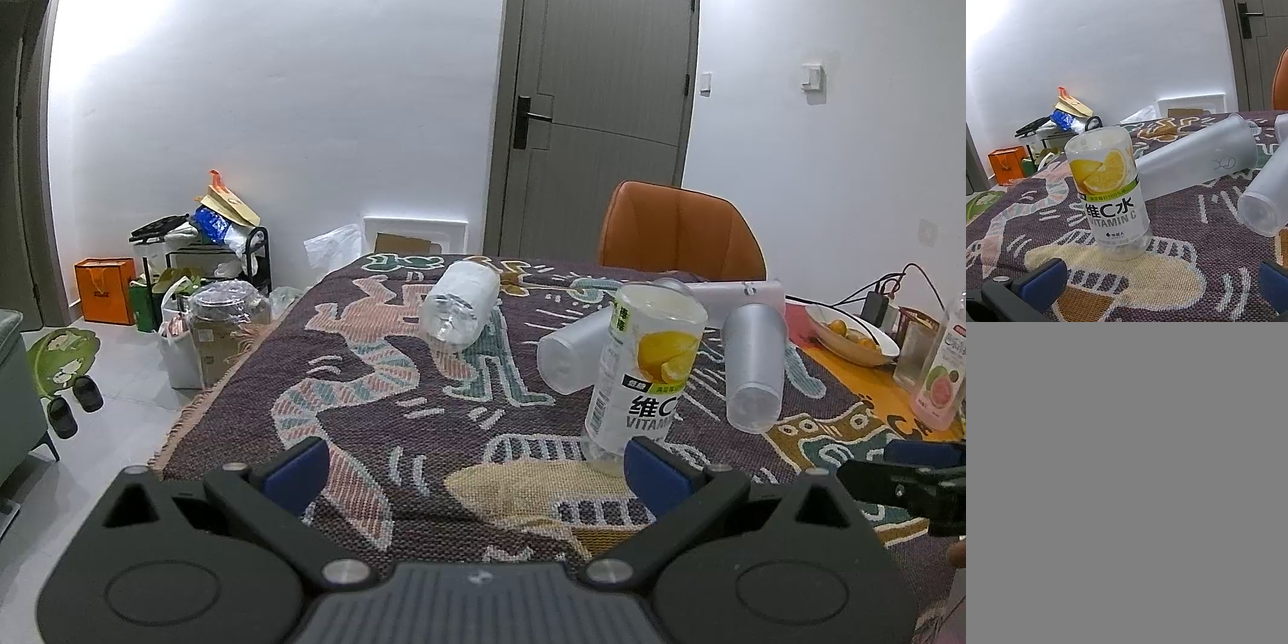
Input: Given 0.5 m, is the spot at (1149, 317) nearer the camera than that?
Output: yes
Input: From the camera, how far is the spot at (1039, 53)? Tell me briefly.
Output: I'd estimate 2.21 m.
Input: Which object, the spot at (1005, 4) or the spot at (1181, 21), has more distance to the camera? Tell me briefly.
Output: The spot at (1005, 4), it's more distant.
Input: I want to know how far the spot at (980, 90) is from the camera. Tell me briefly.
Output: 2.59 m.
